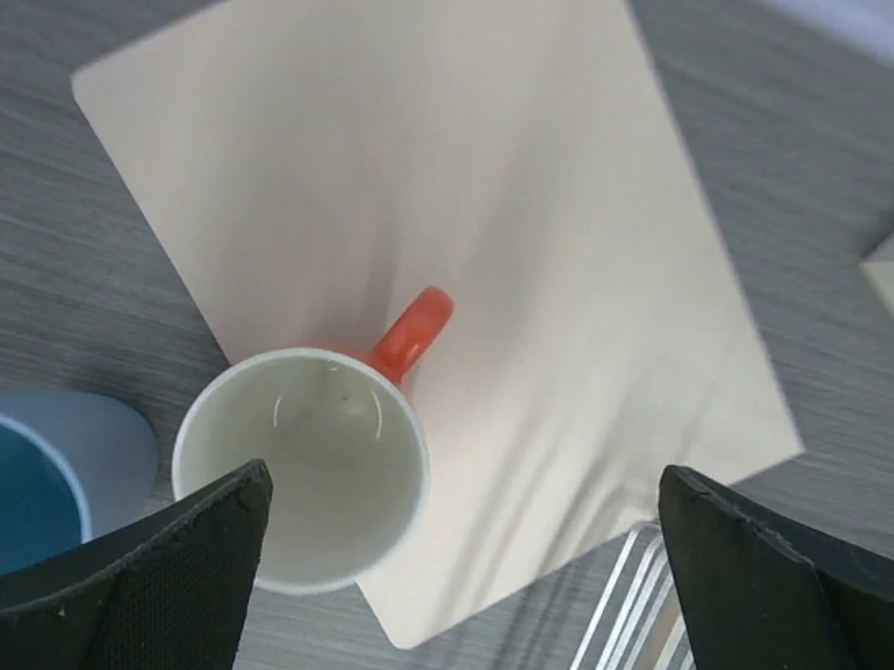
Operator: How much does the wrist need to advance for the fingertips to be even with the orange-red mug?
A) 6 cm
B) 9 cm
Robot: B
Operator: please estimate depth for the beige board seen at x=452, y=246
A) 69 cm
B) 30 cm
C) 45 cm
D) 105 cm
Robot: B
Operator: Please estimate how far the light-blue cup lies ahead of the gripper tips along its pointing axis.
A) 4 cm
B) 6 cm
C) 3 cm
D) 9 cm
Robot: B
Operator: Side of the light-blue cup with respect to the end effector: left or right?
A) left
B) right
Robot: A
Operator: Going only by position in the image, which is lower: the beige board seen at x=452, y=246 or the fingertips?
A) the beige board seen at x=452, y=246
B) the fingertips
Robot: B
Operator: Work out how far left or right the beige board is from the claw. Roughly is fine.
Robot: 1 cm to the left
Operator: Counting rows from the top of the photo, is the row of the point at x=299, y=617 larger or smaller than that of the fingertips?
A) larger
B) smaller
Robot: A
